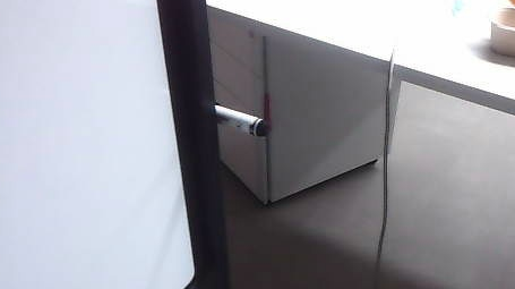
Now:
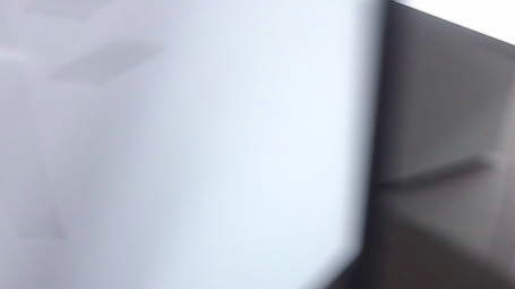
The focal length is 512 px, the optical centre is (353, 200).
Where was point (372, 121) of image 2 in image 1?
[184, 143]
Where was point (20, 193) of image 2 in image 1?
out of view
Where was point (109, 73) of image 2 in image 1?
out of view
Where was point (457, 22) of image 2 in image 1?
[300, 32]
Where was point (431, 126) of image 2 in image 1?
[311, 134]
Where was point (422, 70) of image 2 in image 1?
[291, 81]
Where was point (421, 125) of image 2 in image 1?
[300, 134]
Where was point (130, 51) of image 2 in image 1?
out of view
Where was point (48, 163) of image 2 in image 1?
out of view
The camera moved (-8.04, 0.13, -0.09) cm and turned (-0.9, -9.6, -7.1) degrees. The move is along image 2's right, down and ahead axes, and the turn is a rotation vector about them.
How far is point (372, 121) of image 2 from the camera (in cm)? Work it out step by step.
In image 1: (184, 143)
Lens distortion: small
With the camera's turn undone = (184, 143) rotated by (0.9, 9.6, 7.1) degrees = (283, 123)
Parallax in x = 283 - 372 = -89 px
Pixels from centre = 283 - 353 = -70 px
Depth = (focal length * move right - pixels from centre * move ahead) / parallax = (512 * (-8.04) - (-70) * (-0.09)) / (-89) = (-4116.48 - 6.3) / (-89) = -4122.78 / (-89) = 46.3 cm
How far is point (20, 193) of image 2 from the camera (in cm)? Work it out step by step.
In image 1: out of view, so can't triangulate
Depth by eye: about 21.5 cm
